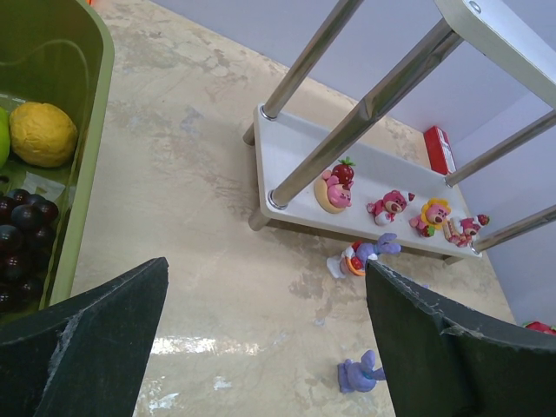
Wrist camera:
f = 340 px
(1) Which way must the camera pan, right or left, for the lemon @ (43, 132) to arrive at the middle of the frame?
[A] right [B] left
Solution: B
(2) In a 180-degree rotated copy of this photo, is the gripper to the right of the lemon?
[A] yes [B] no
Solution: B
